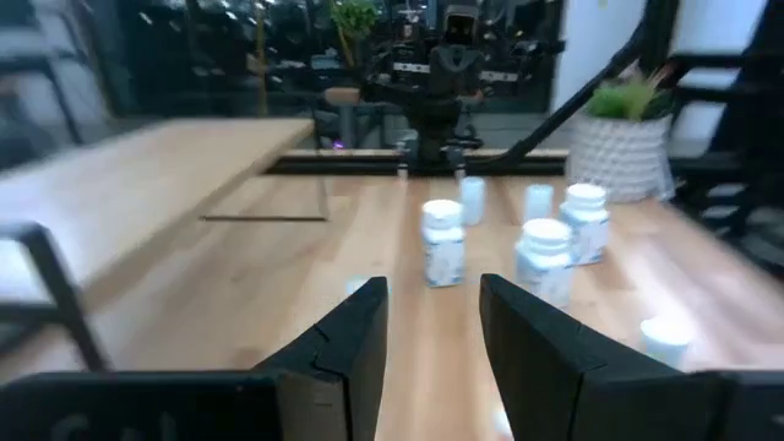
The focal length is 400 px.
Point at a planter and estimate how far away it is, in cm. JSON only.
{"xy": [616, 159], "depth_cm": 59.4}
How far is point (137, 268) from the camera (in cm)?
20.8
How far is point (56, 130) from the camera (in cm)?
352.7
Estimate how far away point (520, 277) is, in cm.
38.0
